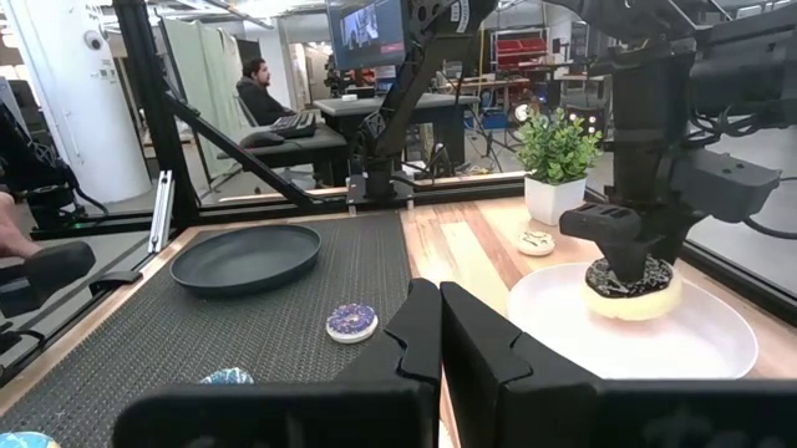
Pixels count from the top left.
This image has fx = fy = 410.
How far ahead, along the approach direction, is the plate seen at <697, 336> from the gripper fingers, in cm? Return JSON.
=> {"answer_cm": 19}
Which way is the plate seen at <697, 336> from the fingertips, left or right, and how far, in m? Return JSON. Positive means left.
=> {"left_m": -0.24}
